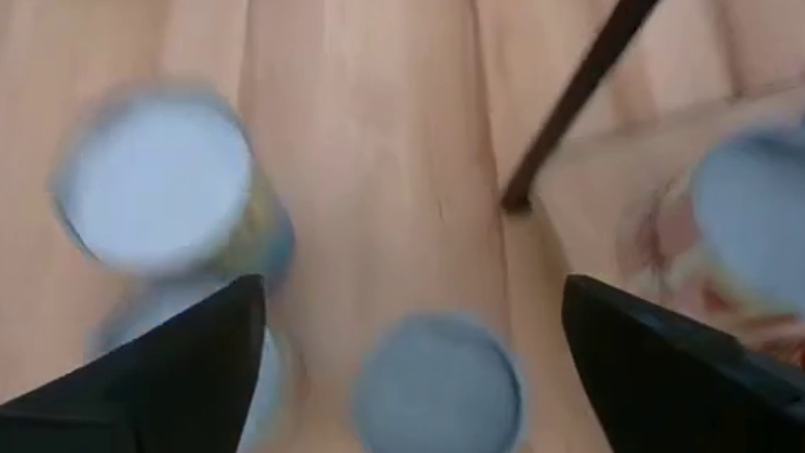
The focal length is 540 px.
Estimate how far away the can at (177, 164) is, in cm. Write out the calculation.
Real span: about 7.0 cm
Opposite edges: (167, 276), (185, 86)
Span in pixels = sqrt((185 - 167)^2 + (276 - 86)^2) = 191 px
Depth = focal length * real span / span in pixels = 540 * 7.0 / 191 = 19.8 cm
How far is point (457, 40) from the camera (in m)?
0.316
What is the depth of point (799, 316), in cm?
16.8
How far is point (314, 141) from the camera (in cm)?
29.3
